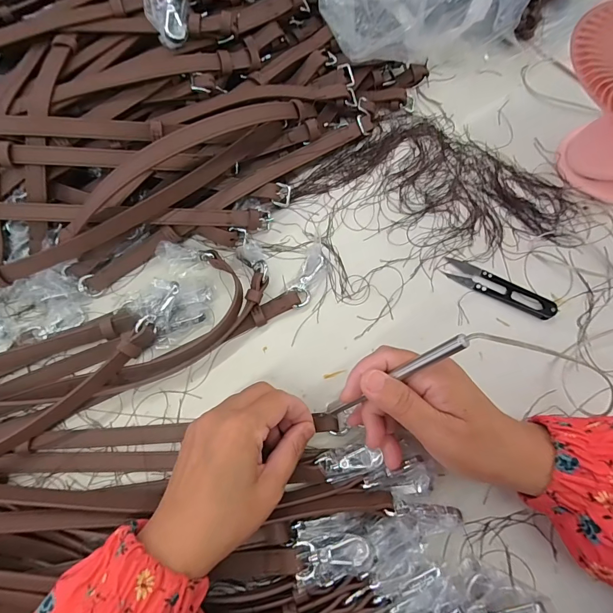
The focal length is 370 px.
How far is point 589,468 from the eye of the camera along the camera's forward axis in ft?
0.756

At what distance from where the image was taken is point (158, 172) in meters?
0.345

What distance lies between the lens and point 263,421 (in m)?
0.252

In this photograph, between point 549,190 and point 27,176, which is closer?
point 27,176

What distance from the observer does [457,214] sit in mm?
372

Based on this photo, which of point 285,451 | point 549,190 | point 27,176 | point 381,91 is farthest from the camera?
point 381,91

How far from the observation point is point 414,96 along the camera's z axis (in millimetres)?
418

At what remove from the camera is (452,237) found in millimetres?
364

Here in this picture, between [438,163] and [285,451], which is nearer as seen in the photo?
[285,451]

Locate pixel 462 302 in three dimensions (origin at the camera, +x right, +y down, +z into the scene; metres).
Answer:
(0.142, -0.004, 0.339)

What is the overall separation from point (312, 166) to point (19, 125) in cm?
26.5

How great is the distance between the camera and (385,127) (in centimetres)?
40.3

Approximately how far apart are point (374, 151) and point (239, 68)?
0.155 m

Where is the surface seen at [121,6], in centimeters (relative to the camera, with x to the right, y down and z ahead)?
(-16.9, -27.5, 34.2)

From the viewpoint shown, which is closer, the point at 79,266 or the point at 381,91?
the point at 79,266

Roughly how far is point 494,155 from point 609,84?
9.7 centimetres

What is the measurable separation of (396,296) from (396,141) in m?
0.175

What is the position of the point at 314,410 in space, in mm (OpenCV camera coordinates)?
(7, 89, 319)

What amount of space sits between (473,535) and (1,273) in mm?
448

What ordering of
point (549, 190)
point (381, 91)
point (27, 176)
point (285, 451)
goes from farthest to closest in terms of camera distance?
point (381, 91) → point (549, 190) → point (27, 176) → point (285, 451)

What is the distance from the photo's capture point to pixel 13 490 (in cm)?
28.1

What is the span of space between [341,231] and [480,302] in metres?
0.147

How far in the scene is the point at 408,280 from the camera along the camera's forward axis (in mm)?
350
